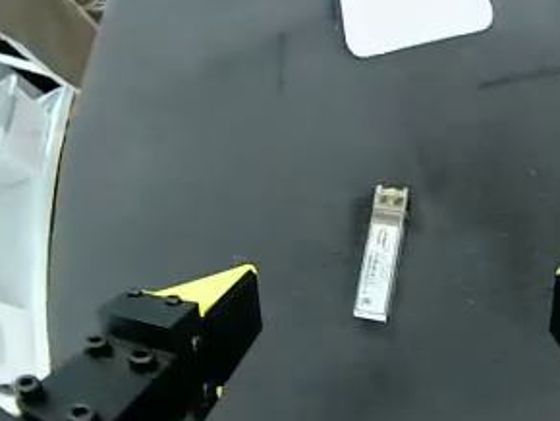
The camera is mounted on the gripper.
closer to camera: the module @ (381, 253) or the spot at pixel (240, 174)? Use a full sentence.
Of the module @ (381, 253) and the spot at pixel (240, 174), the lower depth value goes to the module @ (381, 253).
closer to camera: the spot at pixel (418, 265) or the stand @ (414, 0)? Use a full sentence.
Of the spot at pixel (418, 265) and the stand @ (414, 0), the lower depth value goes to the spot at pixel (418, 265).
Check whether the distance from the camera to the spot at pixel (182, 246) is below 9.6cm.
nope
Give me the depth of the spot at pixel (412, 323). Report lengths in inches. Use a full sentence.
The spot at pixel (412, 323) lies at roughly 6.2in from the camera.
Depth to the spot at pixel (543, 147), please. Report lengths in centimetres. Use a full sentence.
The depth of the spot at pixel (543, 147) is 15.0cm.
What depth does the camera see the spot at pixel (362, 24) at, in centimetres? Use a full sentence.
The range from the camera to the spot at pixel (362, 24) is 20.0cm.
